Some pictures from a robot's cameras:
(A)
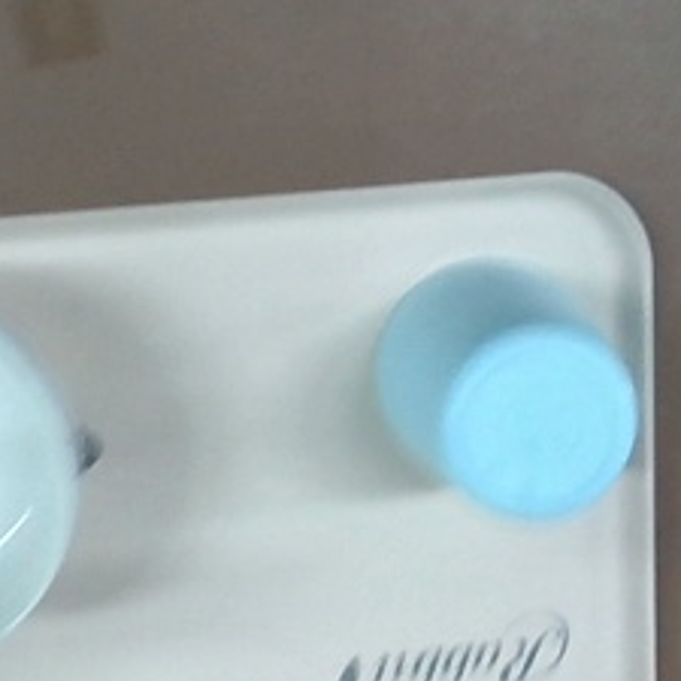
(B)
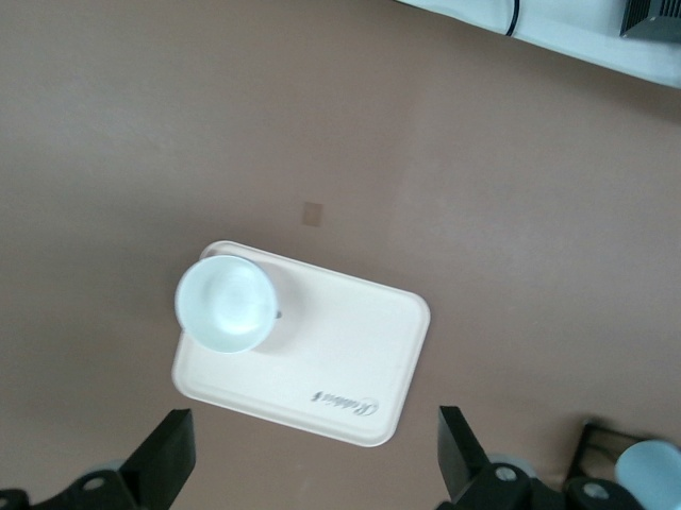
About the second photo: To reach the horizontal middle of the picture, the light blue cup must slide right.
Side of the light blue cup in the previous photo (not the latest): right.
